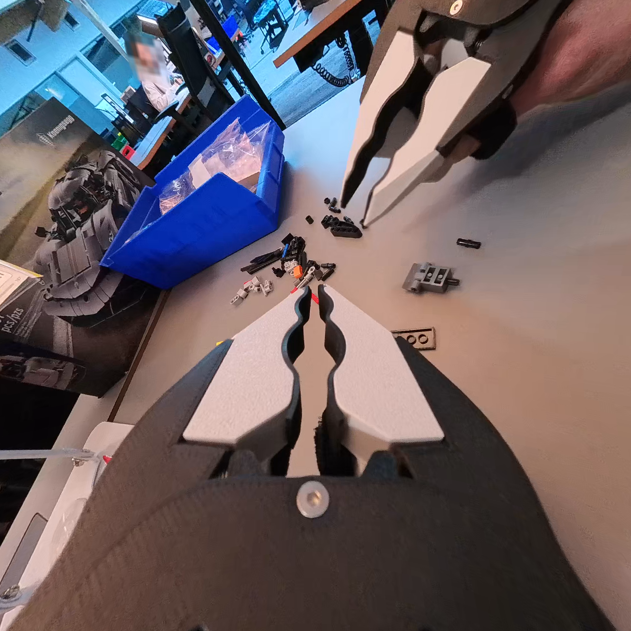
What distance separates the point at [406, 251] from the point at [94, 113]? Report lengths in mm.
7102 mm
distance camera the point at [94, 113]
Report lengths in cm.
479.7 cm
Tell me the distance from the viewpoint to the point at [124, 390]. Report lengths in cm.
39.9 cm
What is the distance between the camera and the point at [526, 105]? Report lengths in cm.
16.2 cm
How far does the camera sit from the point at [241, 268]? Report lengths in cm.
36.8 cm
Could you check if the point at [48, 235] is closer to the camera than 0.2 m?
Nope
